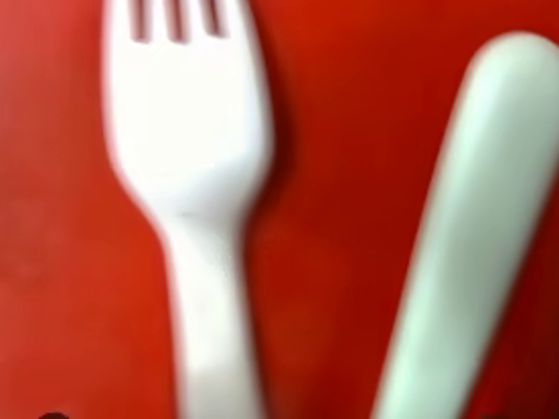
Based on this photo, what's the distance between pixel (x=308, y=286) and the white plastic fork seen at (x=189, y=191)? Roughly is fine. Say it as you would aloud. Three centimetres.
